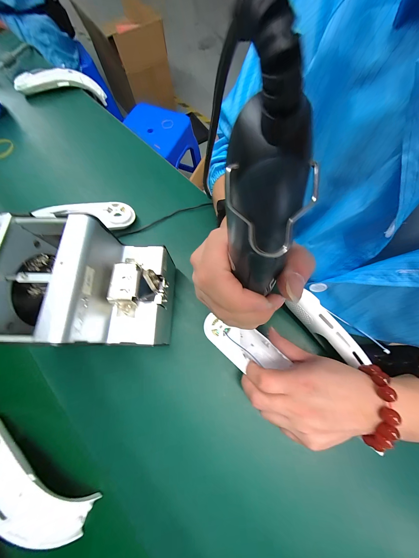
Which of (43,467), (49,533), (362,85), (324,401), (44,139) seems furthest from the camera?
(44,139)

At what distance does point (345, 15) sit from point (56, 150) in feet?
1.847

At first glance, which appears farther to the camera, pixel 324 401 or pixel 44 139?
pixel 44 139

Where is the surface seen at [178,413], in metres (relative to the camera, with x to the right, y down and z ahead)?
(-0.046, 0.200, 0.287)

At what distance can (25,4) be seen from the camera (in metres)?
0.787

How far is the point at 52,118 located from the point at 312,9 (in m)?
0.579

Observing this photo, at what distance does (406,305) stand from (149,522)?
392 millimetres

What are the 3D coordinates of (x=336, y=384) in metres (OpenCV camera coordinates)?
(0.126, 0.104, 0.191)

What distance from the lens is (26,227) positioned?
20.9 cm

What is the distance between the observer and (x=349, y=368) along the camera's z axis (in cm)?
20.9

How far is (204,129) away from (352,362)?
68.93 inches

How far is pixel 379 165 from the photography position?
148 mm

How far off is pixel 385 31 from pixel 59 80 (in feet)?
2.154

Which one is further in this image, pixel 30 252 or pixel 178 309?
pixel 178 309

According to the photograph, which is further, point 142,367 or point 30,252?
point 142,367

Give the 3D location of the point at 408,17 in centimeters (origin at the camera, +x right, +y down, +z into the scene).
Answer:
(12.3, -16.1, 11.9)

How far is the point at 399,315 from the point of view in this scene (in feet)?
0.678

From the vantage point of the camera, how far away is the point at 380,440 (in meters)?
0.186

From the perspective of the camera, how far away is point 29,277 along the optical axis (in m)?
0.191

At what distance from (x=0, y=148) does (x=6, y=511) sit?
625 mm

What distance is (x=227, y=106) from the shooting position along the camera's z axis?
0.238 m

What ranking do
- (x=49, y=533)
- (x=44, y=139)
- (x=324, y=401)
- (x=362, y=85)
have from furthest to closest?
(x=44, y=139)
(x=49, y=533)
(x=324, y=401)
(x=362, y=85)

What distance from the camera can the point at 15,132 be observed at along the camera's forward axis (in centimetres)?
45.2
